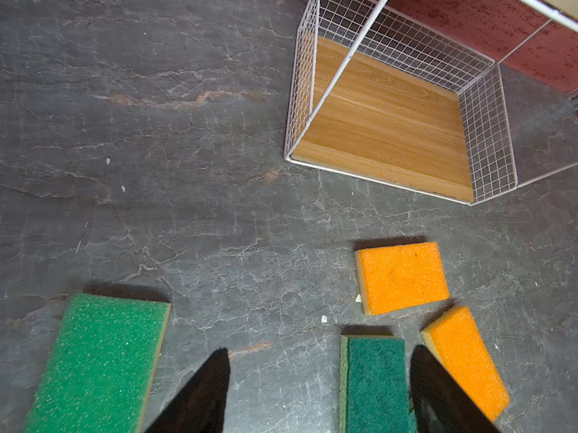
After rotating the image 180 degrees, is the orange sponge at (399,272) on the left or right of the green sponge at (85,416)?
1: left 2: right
1
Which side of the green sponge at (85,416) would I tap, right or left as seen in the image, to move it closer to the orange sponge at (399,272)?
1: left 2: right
1
